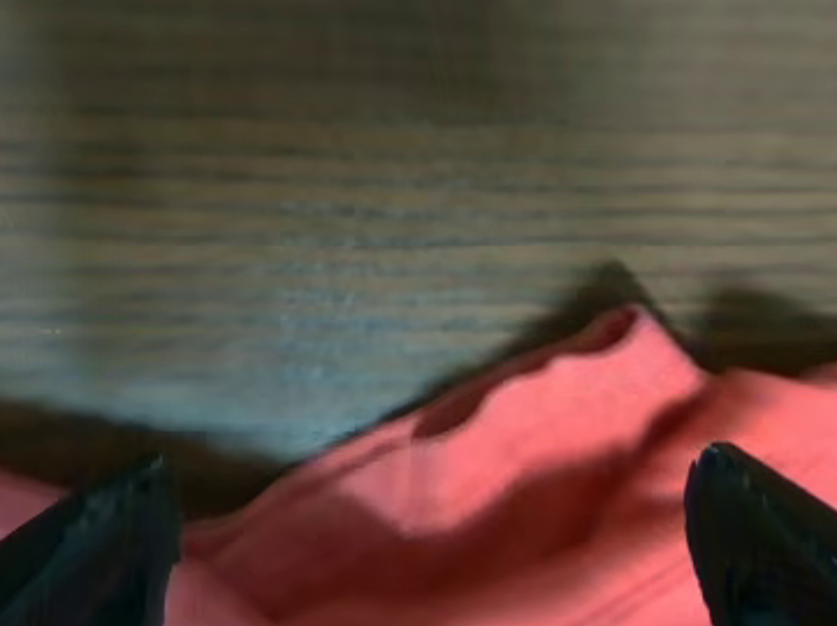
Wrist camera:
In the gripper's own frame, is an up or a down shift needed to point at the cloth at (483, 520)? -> down
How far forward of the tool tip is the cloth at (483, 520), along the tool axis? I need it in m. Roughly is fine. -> 0.04 metres
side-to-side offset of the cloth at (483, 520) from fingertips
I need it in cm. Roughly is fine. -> 1 centimetre right
